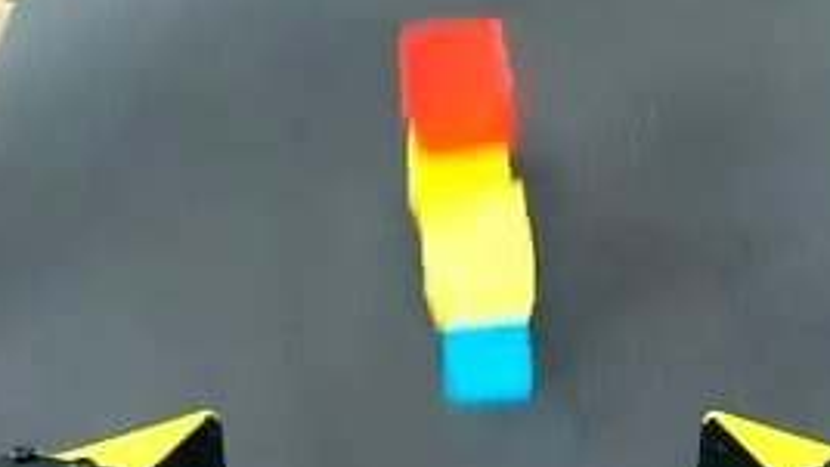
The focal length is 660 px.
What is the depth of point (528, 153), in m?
0.311
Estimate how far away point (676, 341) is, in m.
0.257
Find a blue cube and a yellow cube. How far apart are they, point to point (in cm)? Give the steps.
Blue cube: pixel (487, 363), depth ≈ 23.0 cm
Yellow cube: pixel (475, 233), depth ≈ 19.1 cm
Difference across the image ≈ 4.9 cm
Depth difference = 23.0 - 19.1 = 3.9 cm
Distance = √(difference across the image² + depth difference²) = √(4.9² + 3.9²) = 6.3 cm
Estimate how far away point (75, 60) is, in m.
0.384
